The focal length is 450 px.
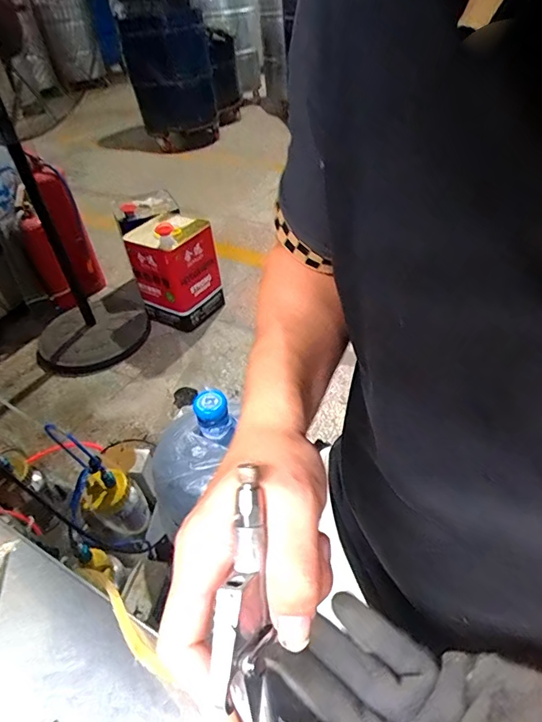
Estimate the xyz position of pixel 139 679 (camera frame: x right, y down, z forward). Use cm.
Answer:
(-8.1, 19.8, 28.1)

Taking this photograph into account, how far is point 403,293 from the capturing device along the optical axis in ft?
0.724

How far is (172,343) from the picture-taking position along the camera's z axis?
170.2 cm

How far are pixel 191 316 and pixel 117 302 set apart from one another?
0.539 m

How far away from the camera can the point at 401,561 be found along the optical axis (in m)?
0.295

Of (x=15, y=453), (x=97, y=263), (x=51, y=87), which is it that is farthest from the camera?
(x=51, y=87)

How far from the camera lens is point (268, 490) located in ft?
0.635

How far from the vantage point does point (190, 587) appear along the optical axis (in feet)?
0.623

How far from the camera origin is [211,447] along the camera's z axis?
79.5 centimetres

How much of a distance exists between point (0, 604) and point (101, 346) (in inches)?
58.93

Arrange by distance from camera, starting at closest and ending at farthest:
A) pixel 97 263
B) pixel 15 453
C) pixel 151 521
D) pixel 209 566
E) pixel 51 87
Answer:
1. pixel 209 566
2. pixel 151 521
3. pixel 15 453
4. pixel 97 263
5. pixel 51 87

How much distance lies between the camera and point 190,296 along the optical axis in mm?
1699

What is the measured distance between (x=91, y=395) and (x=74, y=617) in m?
1.369

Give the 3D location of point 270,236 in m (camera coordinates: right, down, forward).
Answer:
(-0.002, -0.696, 2.538)

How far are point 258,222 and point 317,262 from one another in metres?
2.364

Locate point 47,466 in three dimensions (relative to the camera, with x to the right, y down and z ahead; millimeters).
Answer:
(-642, 304, 1302)

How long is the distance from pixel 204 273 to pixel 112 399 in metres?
0.562

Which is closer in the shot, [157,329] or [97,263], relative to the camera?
[157,329]

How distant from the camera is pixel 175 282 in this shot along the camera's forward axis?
1.589 meters

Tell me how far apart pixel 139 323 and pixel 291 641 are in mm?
1726

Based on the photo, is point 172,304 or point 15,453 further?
point 172,304

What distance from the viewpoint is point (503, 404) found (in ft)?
0.657

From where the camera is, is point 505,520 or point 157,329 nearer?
point 505,520
